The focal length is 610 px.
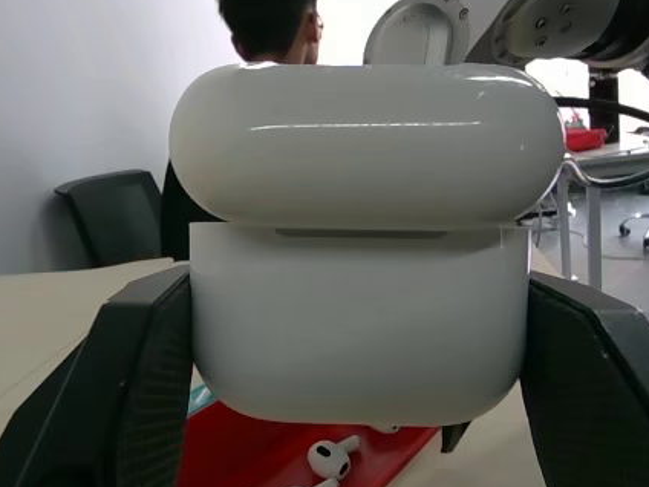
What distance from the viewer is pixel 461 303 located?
85 millimetres

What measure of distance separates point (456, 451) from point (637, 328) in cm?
25.4

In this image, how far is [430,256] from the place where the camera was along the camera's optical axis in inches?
3.41

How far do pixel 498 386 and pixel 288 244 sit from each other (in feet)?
0.120

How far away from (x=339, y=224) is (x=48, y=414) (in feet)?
0.140

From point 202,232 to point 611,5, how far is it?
28.2 centimetres

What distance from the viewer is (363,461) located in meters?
0.297

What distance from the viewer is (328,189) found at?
0.078m

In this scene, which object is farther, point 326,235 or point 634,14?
point 634,14

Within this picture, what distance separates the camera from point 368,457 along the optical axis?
30.0cm

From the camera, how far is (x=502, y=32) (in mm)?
284

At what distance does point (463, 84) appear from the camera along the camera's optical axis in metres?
0.079

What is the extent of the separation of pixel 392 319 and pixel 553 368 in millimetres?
23

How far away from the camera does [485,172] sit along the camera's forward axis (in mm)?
77

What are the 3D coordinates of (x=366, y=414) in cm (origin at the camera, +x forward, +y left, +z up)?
(8.9, -0.6, -2.5)

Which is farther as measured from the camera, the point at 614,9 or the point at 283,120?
the point at 614,9

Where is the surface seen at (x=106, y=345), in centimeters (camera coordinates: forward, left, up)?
(7.1, 2.6, -1.2)

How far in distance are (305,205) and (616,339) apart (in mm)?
41

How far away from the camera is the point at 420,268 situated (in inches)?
3.40

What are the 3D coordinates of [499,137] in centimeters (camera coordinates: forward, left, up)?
(7.7, -2.2, 1.3)
